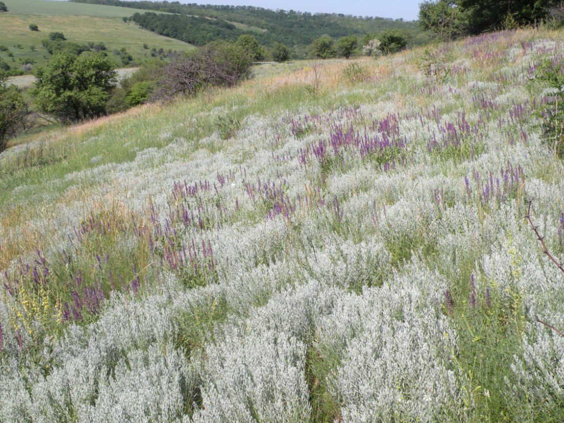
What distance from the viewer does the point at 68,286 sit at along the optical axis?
2989 millimetres

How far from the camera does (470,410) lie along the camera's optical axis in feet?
3.92

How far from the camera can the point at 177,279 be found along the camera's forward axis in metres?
2.69

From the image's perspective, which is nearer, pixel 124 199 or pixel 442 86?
pixel 124 199

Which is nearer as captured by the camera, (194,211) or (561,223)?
(561,223)

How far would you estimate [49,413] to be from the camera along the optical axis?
1564 mm

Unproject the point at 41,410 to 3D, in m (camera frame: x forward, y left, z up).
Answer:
(1.60, 1.13, -0.93)

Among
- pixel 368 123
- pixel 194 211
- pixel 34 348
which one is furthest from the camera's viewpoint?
pixel 368 123

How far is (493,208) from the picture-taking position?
243 centimetres

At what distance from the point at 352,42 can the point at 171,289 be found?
85.6 metres

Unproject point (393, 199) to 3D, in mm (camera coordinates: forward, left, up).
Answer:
(3295, -1059, 116)

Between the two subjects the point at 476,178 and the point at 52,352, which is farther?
the point at 476,178

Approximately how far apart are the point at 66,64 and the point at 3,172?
51493 millimetres

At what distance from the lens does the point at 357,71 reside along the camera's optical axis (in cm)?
1188

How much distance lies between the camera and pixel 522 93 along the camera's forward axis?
5562 millimetres

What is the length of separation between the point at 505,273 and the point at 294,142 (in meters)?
5.06

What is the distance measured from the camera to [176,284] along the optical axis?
2.63 meters

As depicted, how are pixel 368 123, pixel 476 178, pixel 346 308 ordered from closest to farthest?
pixel 346 308 → pixel 476 178 → pixel 368 123

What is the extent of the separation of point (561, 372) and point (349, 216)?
1955mm

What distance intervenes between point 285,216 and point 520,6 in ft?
98.0

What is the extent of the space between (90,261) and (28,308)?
708 mm

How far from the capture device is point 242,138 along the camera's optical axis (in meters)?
8.15

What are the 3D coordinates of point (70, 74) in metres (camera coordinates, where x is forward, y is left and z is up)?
(53.77, 33.46, 21.62)
